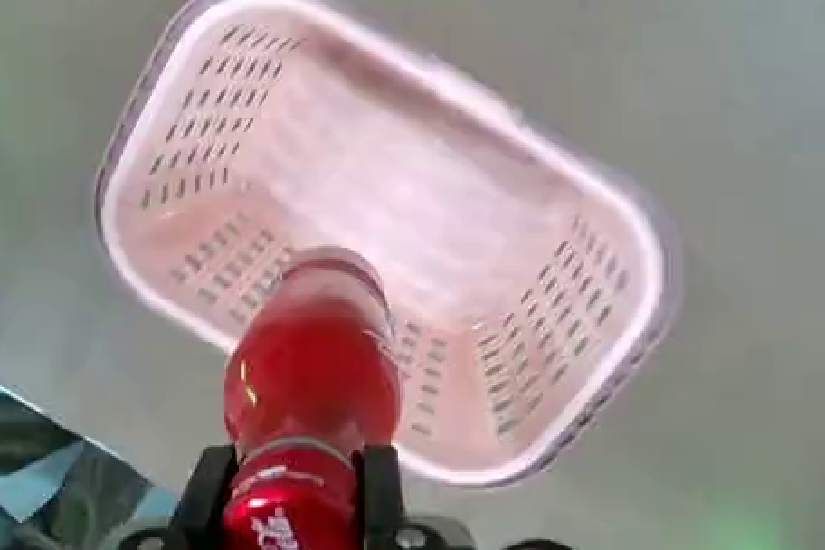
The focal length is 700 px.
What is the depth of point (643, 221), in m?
0.345
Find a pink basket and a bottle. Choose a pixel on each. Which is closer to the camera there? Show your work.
Pink basket: pixel (281, 131), depth ≈ 53.5 cm
Bottle: pixel (313, 379), depth ≈ 17.0 cm
Compare the depths: 17.0 < 53.5
Answer: bottle
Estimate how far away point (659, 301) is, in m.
0.360
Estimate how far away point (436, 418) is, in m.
0.467
